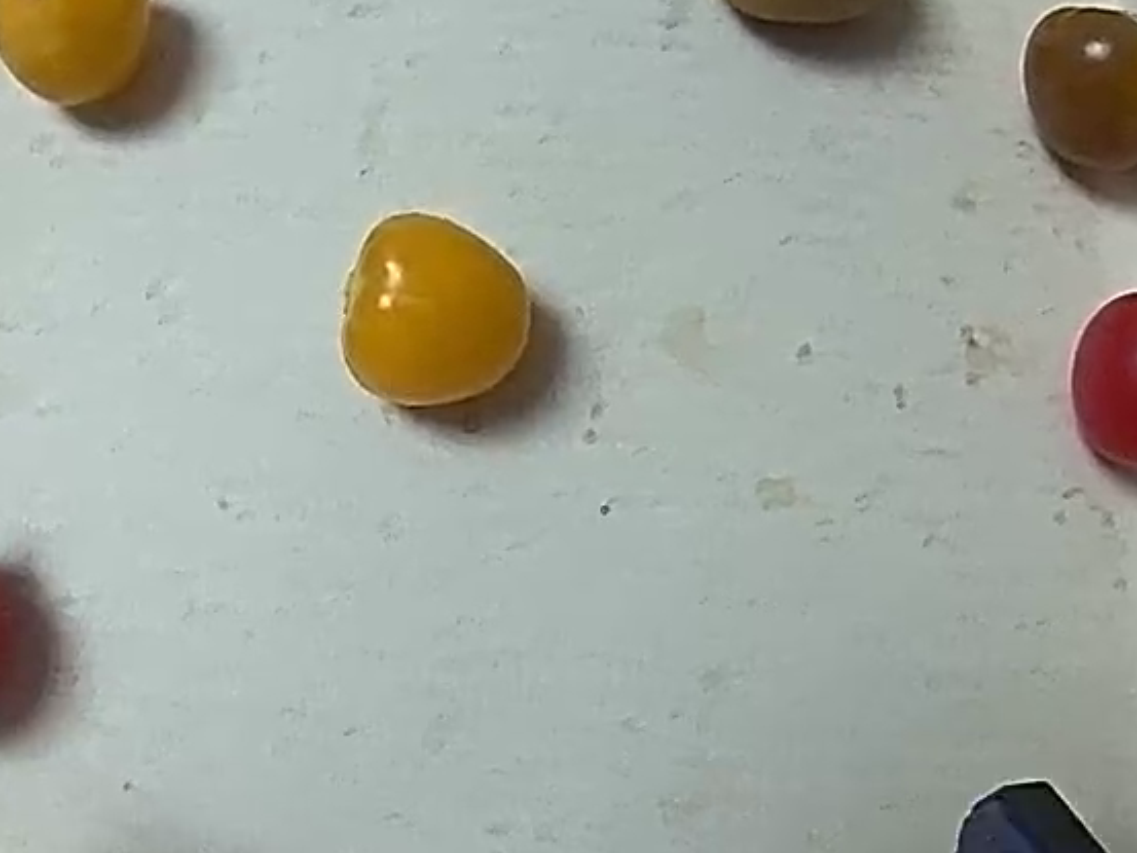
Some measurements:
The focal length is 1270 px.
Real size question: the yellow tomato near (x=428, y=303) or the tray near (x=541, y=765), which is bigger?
the tray

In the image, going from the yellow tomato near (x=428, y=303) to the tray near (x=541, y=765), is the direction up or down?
down

